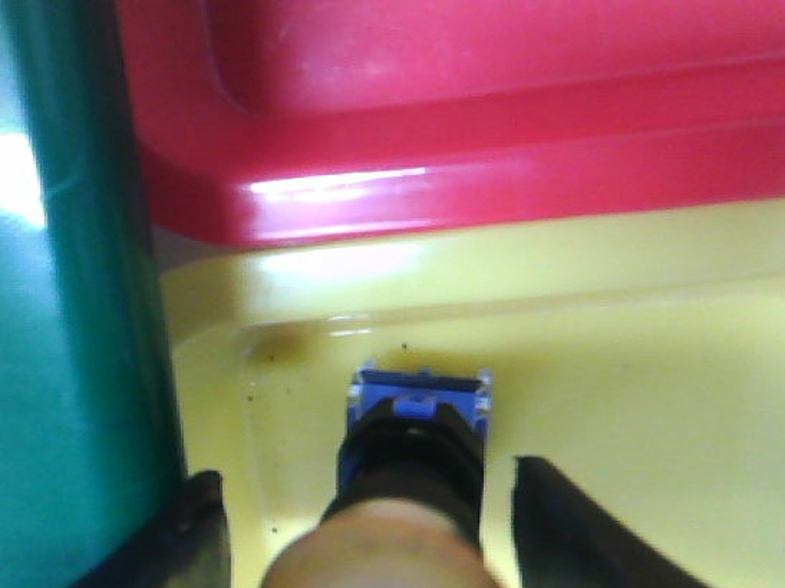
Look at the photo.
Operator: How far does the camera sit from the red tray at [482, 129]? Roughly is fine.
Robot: 139 mm.
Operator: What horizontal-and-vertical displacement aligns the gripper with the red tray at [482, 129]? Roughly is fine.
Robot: Right 20 mm and up 58 mm.
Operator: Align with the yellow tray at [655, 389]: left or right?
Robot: Right.
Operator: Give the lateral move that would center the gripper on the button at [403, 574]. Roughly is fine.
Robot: Right 3 mm.
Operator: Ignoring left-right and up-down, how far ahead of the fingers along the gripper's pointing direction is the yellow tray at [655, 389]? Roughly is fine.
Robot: 53 mm.
